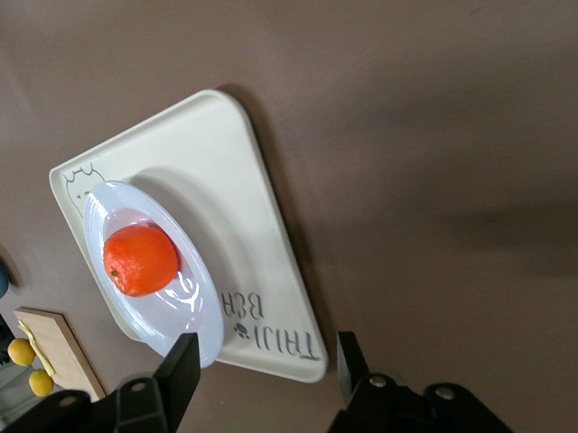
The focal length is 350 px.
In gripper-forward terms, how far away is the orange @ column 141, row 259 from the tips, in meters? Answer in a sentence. For the fingertips to be even with the orange @ column 141, row 259, the arm must advance 0.177 meters.
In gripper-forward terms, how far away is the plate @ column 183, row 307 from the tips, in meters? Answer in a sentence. For the fingertips to be even with the plate @ column 183, row 307, the arm must advance 0.247 meters.
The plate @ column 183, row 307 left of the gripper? yes
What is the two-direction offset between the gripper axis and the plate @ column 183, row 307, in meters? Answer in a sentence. To line the gripper up with the plate @ column 183, row 307 in its own frame, it should move 0.115 meters left and 0.076 meters down.
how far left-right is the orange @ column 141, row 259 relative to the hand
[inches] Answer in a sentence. To line the gripper up with the orange @ column 141, row 259, it needs to move 5.2 inches left.
